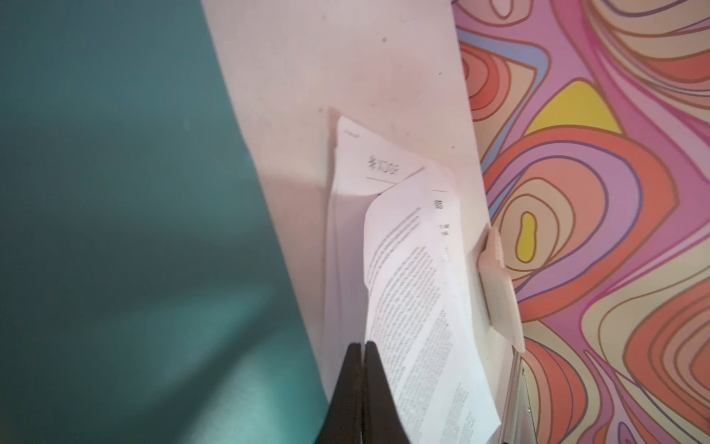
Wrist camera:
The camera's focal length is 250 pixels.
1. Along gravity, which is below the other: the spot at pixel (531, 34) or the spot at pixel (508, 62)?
The spot at pixel (508, 62) is lower.
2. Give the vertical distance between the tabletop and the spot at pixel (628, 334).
It's 6.5 in up.
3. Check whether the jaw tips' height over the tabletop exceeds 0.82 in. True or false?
True.
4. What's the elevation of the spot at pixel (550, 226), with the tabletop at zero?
It's 3.2 in up.
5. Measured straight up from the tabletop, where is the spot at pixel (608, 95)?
It's 6.6 in up.
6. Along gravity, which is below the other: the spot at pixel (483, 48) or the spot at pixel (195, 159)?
The spot at pixel (195, 159) is lower.
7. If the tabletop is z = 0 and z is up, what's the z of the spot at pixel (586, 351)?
It's 4.3 in up.
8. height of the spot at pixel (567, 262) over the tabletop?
It's 3.8 in up.
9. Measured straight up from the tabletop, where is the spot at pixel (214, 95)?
Its height is 0.0 in.
